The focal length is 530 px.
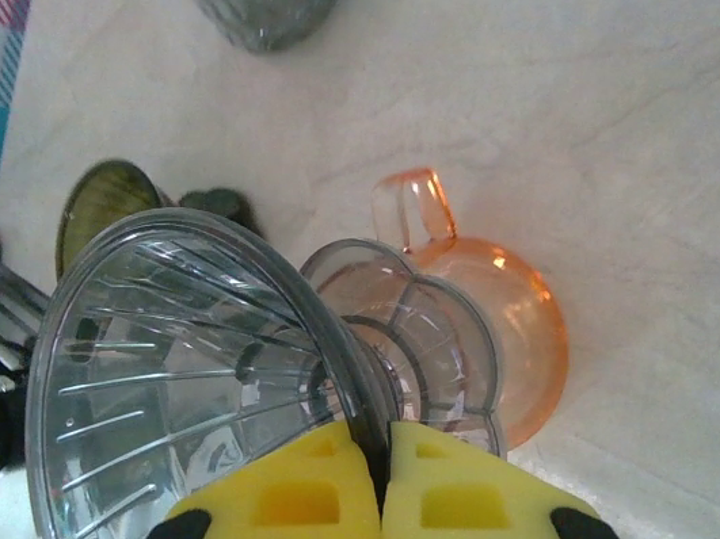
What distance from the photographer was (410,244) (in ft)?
0.937

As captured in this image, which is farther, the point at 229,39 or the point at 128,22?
the point at 128,22

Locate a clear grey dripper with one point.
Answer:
[189,373]

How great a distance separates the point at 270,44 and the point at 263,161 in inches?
2.88

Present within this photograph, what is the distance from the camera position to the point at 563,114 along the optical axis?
24.2 cm

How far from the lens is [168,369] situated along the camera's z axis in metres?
0.157

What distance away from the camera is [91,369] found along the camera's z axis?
0.153 m

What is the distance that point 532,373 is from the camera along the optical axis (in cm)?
24.4

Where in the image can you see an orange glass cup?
(520,332)

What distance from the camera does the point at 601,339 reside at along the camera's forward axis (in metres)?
0.233

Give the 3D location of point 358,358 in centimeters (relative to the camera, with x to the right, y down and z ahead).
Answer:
(0.0, 1.5, 9.1)

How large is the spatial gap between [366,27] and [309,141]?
0.074m

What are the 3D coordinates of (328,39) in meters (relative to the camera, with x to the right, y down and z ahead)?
(-0.019, -0.140, 0.319)

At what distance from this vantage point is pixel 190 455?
0.157 m

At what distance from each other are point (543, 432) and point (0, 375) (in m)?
0.404

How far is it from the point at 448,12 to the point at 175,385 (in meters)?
0.229

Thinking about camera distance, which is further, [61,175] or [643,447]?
[61,175]

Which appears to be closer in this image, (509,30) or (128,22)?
(509,30)

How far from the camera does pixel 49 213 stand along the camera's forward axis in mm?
501
